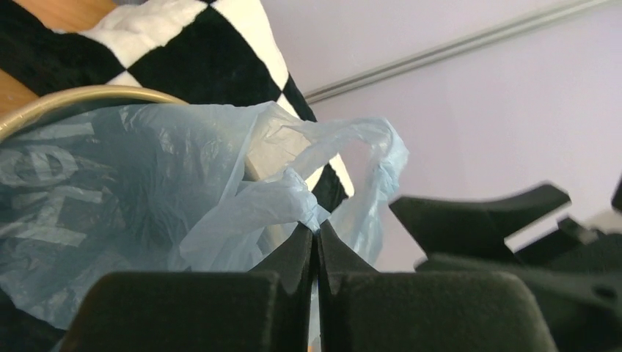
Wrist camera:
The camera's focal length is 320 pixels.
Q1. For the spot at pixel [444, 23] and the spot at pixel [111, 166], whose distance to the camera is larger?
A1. spot at pixel [444, 23]

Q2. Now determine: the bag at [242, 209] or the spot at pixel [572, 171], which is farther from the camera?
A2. spot at pixel [572, 171]

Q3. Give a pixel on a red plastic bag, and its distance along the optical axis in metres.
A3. not in view

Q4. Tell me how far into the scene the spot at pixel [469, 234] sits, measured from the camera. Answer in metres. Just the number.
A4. 0.217

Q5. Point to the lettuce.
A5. can't see any lettuce

